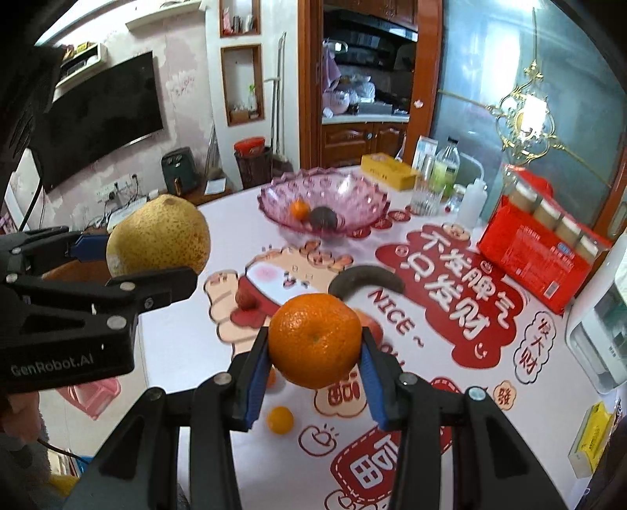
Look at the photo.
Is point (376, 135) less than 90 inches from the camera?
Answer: yes
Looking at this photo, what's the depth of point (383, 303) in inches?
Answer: 15
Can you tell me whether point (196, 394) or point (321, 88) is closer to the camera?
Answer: point (196, 394)
